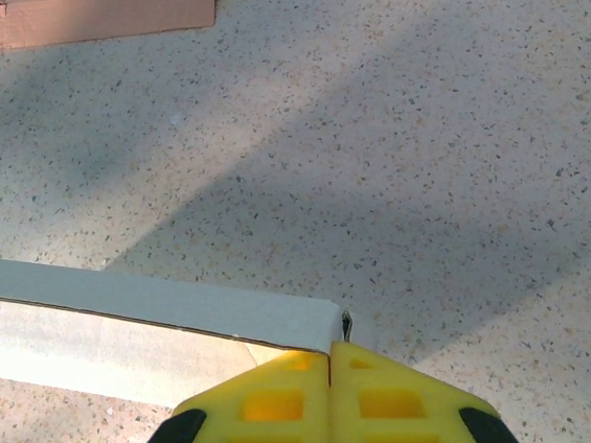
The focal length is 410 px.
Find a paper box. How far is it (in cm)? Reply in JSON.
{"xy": [154, 341], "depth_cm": 9.6}
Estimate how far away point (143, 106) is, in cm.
30.3
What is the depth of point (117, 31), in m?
0.328
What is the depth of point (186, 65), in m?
0.308
